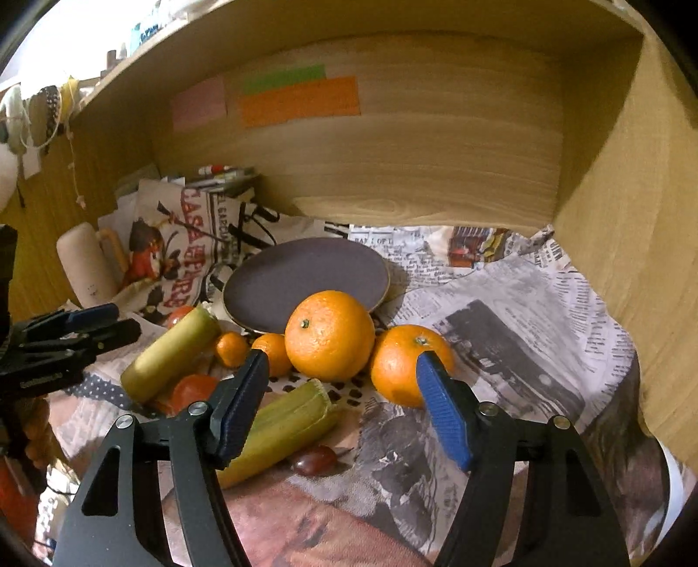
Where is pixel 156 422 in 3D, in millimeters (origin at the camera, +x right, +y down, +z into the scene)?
(-61, 44, 66)

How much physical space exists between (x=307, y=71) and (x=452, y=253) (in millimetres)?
363

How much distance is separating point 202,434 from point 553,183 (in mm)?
481

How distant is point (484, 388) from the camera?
0.185 m

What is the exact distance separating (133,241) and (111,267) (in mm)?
68

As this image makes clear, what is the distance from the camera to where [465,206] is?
37.1 cm

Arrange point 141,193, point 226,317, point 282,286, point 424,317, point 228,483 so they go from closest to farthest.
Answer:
1. point 228,483
2. point 424,317
3. point 226,317
4. point 282,286
5. point 141,193

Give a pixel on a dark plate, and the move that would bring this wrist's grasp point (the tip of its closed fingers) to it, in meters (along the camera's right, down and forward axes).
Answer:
(306,279), offset (-0.045, -0.048, 0.201)

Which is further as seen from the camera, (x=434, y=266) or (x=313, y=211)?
(x=313, y=211)

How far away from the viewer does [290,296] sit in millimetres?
304

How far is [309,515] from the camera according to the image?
0.114 m

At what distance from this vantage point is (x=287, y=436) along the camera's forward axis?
140 mm

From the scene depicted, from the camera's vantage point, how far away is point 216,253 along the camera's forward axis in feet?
1.289

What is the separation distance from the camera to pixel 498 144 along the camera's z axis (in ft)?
0.985

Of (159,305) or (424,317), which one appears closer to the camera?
(424,317)

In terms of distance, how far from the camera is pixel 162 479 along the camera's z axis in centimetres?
12.2

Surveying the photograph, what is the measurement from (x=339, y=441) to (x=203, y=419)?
121mm

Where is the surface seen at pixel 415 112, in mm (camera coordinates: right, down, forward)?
(104, -252, 314)
